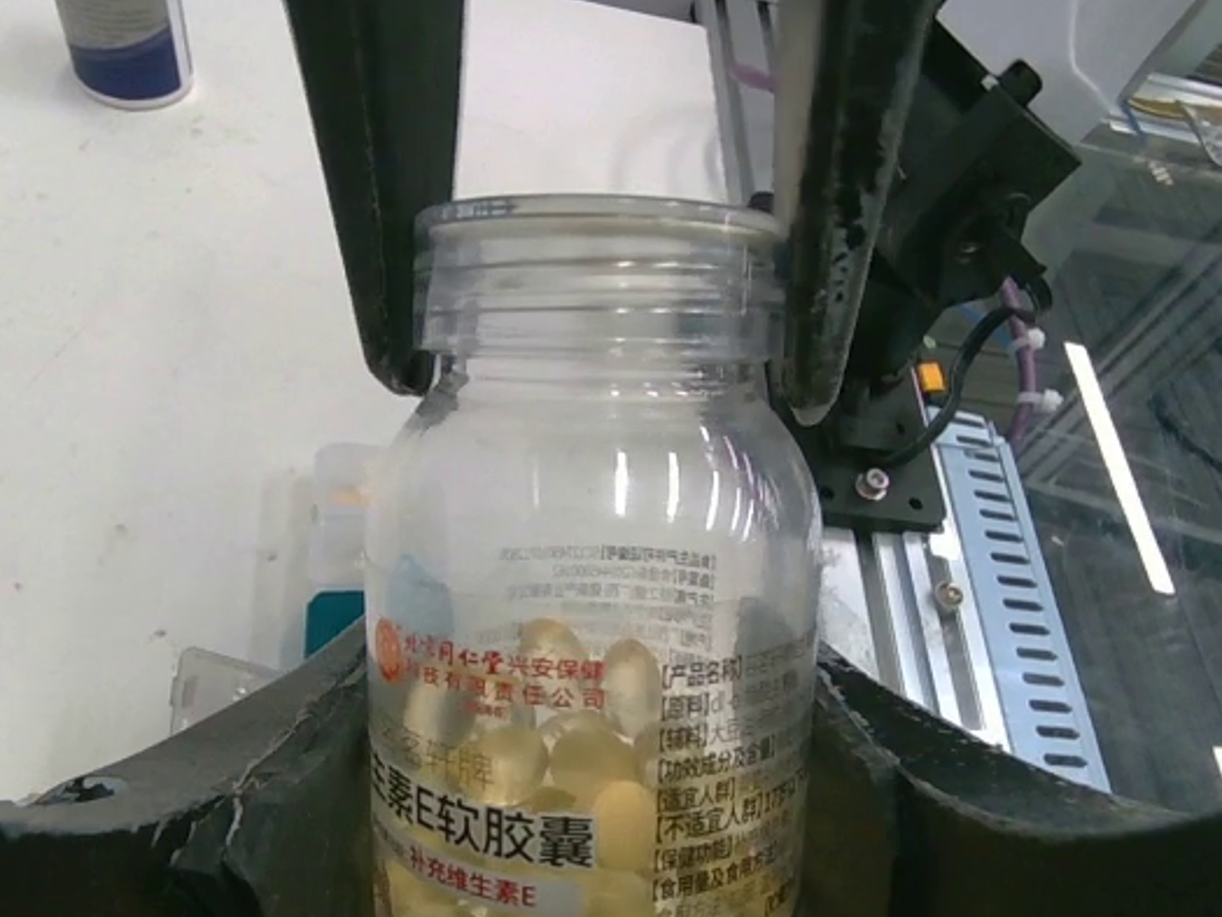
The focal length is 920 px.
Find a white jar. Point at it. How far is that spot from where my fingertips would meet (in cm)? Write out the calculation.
Where the fingertips would meet: at (589, 624), depth ~ 14.9 cm
White jar: at (117, 19), depth ~ 38.3 cm
Forward = object depth - fingertip depth = 38.3 - 14.9 = 23.4 cm
Right of the fingertips ~ -20.0 cm
Down from the fingertips ~ -22.7 cm
Straight-line distance = sqrt(forward**2 + right**2 + down**2) = sqrt(23.4**2 + (-20.0)**2 + (-22.7)**2) = 38.2 cm
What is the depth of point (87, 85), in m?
0.413
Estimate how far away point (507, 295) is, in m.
0.087
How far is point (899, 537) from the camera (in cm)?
38.0
